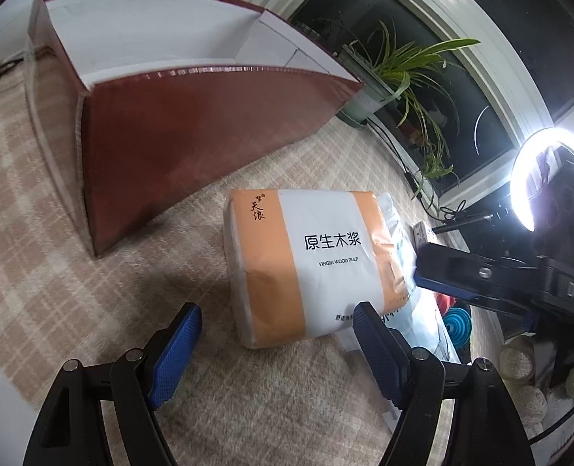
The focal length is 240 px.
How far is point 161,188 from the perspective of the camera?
109mm

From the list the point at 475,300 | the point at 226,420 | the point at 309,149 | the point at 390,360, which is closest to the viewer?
the point at 390,360

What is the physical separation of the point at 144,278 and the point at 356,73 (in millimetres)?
426

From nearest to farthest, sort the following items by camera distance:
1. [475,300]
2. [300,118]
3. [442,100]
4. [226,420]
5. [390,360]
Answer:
[390,360]
[226,420]
[475,300]
[300,118]
[442,100]

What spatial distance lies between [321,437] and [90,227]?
18.8 cm

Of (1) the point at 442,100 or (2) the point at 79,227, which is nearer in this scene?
(2) the point at 79,227

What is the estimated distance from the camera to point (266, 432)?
4.31 inches

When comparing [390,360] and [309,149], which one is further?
[309,149]

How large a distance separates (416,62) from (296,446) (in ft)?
1.79

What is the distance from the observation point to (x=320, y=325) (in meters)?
0.12

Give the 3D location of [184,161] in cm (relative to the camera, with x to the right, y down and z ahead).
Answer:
(-4.9, -3.5, 10.6)

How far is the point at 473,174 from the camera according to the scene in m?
0.48

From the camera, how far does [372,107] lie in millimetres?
397

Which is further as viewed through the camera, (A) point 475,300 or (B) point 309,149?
(B) point 309,149

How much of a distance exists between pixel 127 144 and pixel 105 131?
13mm

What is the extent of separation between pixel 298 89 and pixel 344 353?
192mm

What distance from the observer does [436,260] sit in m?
0.16

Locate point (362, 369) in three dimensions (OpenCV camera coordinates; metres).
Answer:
(0.065, 0.115, 0.176)

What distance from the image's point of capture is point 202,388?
0.344 feet

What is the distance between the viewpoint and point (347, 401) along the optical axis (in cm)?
15.3

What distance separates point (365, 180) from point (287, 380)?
0.29 metres

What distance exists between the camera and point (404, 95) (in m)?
0.36

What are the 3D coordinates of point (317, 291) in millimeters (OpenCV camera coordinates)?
(16, 29, 119)
